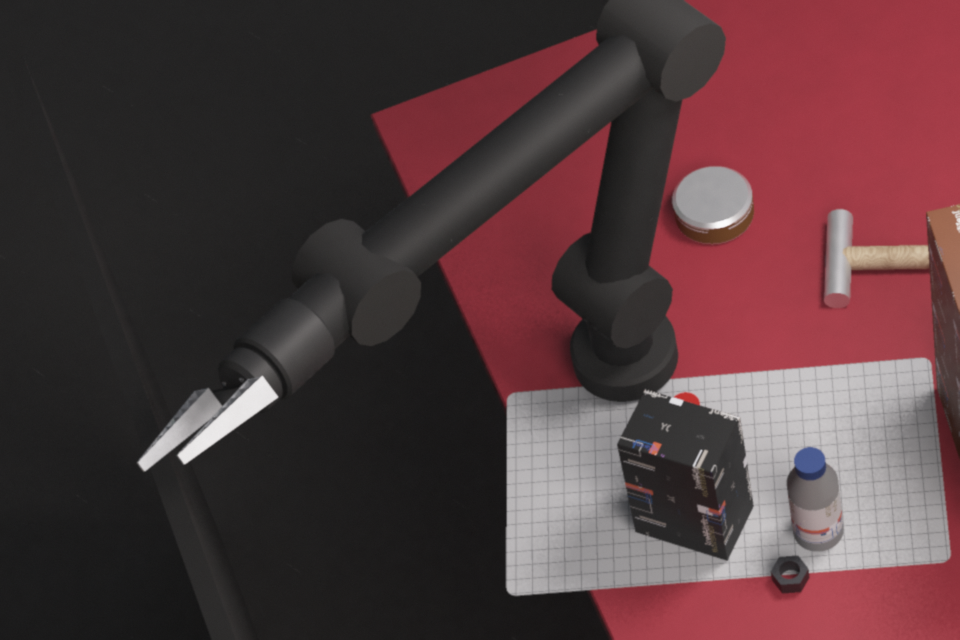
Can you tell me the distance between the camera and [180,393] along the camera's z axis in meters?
4.040

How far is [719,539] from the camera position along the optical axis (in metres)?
2.954

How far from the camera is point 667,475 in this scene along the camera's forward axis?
2.900 meters

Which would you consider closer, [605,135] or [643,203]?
[643,203]

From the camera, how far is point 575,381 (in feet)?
10.310

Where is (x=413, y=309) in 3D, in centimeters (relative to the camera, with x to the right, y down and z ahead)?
(-6.2, -1.0, 284.8)

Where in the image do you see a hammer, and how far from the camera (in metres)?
(860, 258), 3.152 metres

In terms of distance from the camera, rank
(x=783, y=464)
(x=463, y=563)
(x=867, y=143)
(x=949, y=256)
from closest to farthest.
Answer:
(x=949, y=256) < (x=783, y=464) < (x=867, y=143) < (x=463, y=563)

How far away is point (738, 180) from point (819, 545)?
45.5 centimetres

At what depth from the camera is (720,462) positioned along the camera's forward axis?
2.873m

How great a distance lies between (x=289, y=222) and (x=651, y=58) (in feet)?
4.728

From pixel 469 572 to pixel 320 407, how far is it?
0.340 meters

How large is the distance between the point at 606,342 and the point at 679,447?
0.223m

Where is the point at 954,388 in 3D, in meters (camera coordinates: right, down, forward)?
(0.458, 0.066, 2.923)

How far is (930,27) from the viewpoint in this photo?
335.7 cm

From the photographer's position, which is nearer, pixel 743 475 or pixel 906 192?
pixel 743 475

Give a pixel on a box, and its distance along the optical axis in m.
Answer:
(686, 474), 2.883 m

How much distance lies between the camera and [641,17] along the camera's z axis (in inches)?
111.28

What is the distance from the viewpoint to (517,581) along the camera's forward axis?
300.6 centimetres
